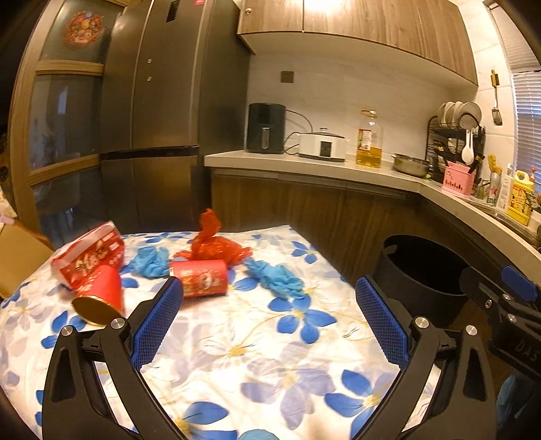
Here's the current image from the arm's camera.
Operator: When adding a border on one side to centre the black trash bin seen at (418, 272), which side gets the border, left or right?
Robot: right
Operator: Going by the picture, should the black trash bin seen at (418, 272) be shifted left or right to make it more off-centre?
Robot: right
